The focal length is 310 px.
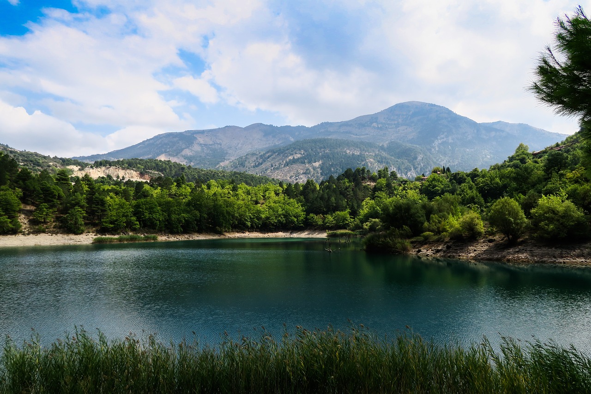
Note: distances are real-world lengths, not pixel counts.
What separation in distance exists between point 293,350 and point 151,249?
185ft

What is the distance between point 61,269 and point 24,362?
103 feet

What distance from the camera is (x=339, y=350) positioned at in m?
9.00

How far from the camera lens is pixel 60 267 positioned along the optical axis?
3550 centimetres

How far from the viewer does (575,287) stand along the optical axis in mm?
25031

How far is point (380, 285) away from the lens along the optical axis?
27.6m

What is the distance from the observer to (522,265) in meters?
37.1

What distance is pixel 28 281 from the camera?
2720cm

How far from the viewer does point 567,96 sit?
6.70m

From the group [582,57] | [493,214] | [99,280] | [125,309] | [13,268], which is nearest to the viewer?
[582,57]

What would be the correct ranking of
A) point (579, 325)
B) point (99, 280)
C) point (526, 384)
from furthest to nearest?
point (99, 280)
point (579, 325)
point (526, 384)

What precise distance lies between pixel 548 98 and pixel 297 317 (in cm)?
1540

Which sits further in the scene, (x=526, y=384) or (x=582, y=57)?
(x=526, y=384)

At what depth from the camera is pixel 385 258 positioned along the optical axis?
46312 millimetres

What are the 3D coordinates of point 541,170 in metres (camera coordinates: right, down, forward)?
(47.88, -5.12, 60.47)

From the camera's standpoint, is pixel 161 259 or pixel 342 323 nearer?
pixel 342 323

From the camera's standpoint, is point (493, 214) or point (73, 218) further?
point (73, 218)

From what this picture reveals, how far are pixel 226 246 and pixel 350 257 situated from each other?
31.9 m

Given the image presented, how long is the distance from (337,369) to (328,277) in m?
23.4

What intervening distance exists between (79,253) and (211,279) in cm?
3311

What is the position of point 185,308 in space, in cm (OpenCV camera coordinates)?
(-703, 713, 1986)

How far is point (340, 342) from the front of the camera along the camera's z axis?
1214 centimetres

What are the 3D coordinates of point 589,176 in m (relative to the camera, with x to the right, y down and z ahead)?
(6.48, -0.46, 6.86)
